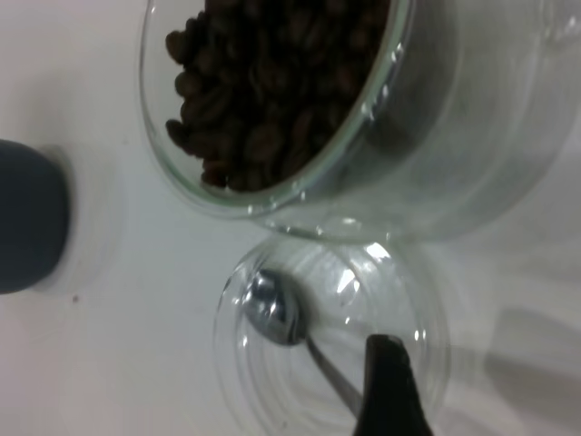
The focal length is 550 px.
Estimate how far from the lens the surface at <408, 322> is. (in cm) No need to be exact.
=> 18 centimeters
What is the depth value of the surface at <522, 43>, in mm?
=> 164 millimeters
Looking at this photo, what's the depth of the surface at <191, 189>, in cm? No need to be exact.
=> 14 centimeters
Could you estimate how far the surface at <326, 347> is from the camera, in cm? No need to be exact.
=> 20 centimeters
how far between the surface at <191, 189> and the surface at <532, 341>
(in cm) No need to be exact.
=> 10 centimeters
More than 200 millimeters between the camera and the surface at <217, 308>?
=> yes
